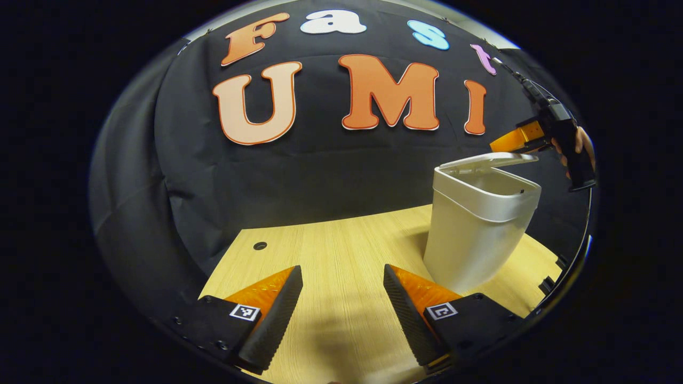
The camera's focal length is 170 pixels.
Input: Between the bin at (477, 234) and the wooden table at (331, 256), which is nearer the lens?
Output: the bin
Input: Tell me how far into the scene the surface at (264, 93) sits, measured from the camera. Round it.
Output: 36 cm
Input: If you measured from the camera, how much farther would the surface at (270, 150) be than the surface at (266, 305)? Round it.
Output: 39 cm
Input: Find the depth of the surface at (262, 148). Round it.
Output: 45 cm
Input: I'd like the distance from the camera to the surface at (375, 116). Round it.
Output: 45 cm
Input: Does the surface at (356, 105) fall at a range of less than 89 cm from the camera?
Output: yes
Input: Along the viewing direction, how far away is the surface at (366, 113)? Round it.
Output: 45 cm
